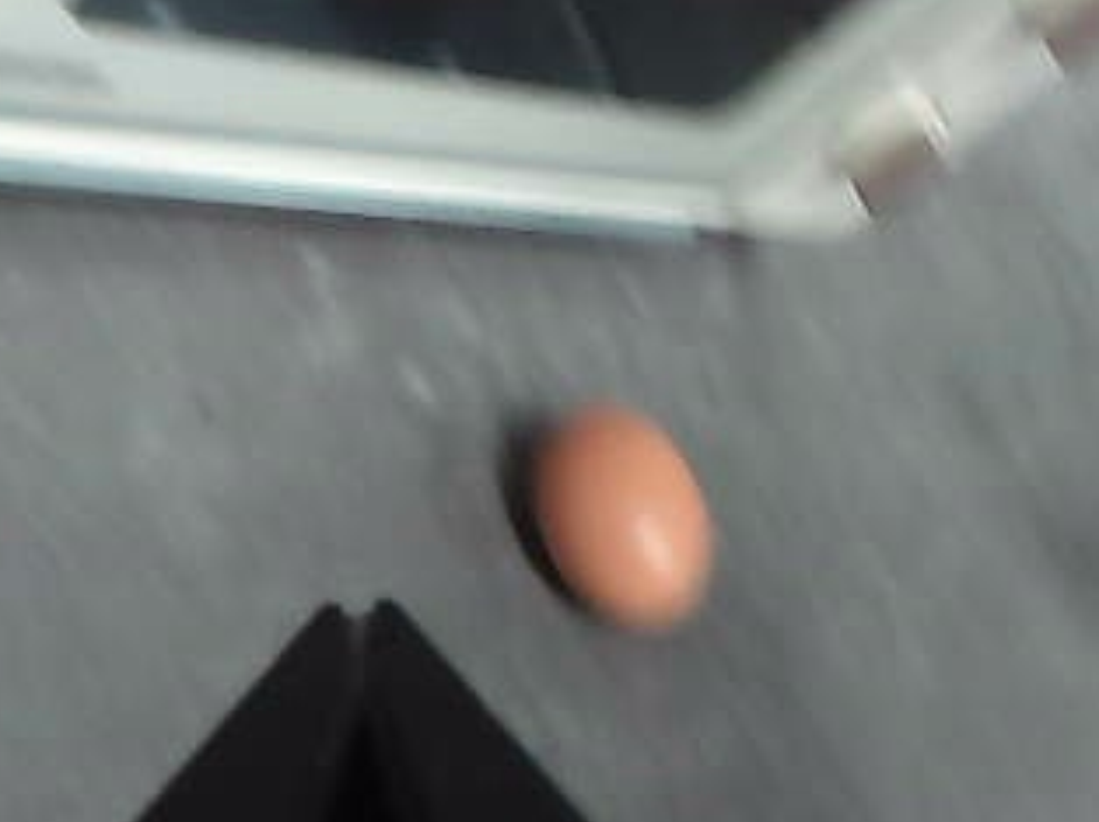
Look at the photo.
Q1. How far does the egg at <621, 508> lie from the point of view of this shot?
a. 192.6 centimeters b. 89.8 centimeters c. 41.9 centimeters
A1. c. 41.9 centimeters

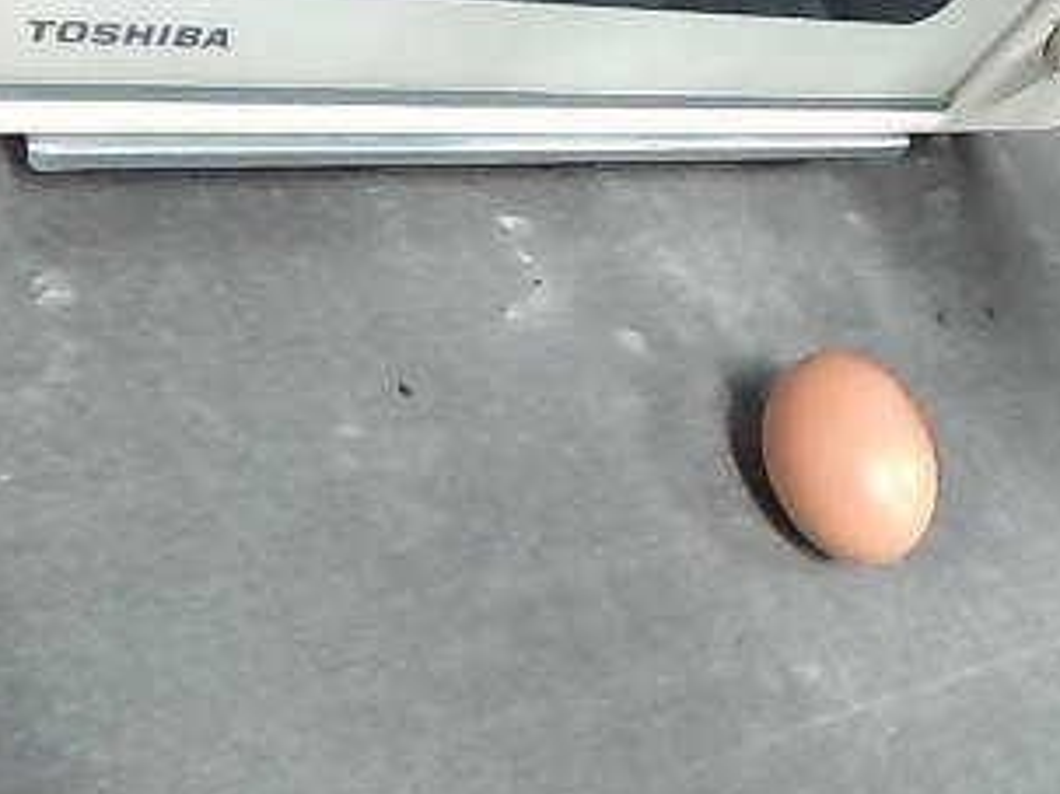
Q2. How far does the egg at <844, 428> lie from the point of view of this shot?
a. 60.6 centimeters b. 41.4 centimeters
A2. b. 41.4 centimeters

